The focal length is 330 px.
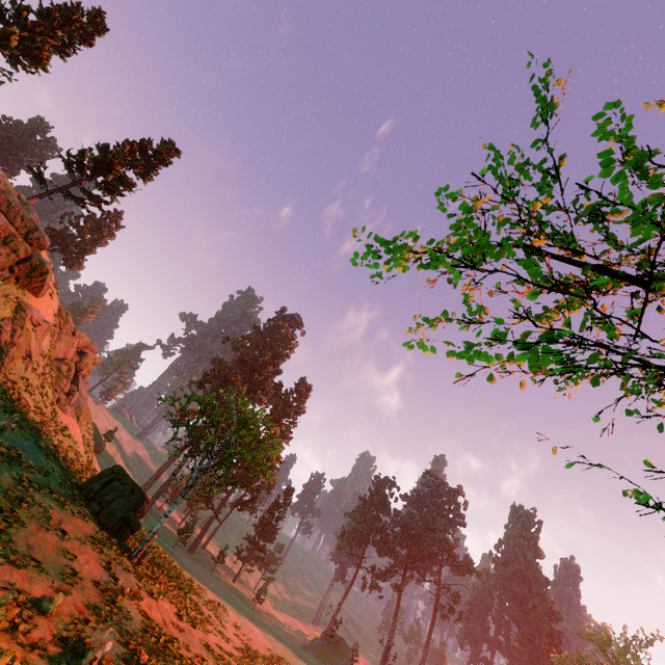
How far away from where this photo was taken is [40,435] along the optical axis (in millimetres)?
18750

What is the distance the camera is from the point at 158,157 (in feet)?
109

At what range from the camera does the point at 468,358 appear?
19.2ft

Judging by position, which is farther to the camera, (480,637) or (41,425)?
(480,637)

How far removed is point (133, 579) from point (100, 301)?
245 ft

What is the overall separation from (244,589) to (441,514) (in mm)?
39657

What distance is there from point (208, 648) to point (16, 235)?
24.4m

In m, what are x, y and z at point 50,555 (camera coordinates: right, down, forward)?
(-9.84, 7.77, 11.59)

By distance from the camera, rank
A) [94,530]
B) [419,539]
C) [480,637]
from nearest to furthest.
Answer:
[94,530] < [419,539] < [480,637]

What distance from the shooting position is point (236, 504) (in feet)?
176

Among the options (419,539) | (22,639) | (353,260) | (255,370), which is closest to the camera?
(353,260)

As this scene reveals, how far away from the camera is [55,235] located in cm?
5375

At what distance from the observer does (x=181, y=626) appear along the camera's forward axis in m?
15.0

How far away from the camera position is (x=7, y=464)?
43.4 ft

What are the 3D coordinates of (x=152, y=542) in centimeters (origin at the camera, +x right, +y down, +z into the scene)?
(-1475, 1721, 2720)

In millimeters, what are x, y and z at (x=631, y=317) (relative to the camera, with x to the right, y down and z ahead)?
(3801, -192, 4230)

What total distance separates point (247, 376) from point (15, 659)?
54054 millimetres

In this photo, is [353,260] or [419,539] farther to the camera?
[419,539]

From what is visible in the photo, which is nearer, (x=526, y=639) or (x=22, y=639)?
(x=22, y=639)

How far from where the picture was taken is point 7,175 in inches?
2589

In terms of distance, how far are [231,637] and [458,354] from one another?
30.2m

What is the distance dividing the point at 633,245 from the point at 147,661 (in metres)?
15.4

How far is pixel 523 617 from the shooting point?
214 ft
